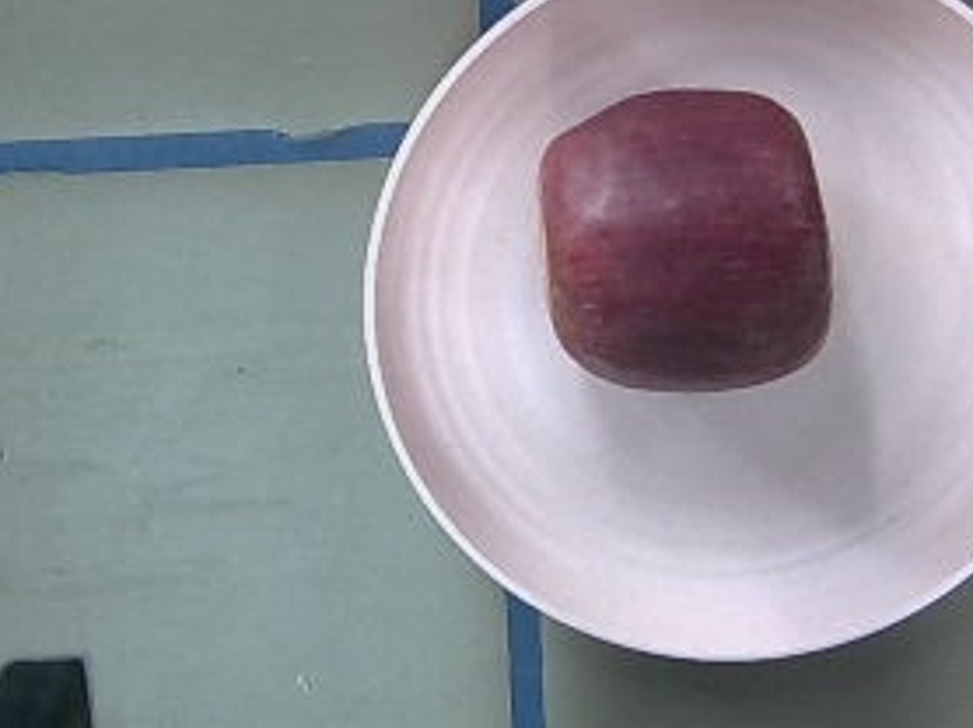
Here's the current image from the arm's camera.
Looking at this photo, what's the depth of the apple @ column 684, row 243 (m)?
approx. 0.376 m

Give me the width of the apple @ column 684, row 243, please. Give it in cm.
approx. 6.5 cm

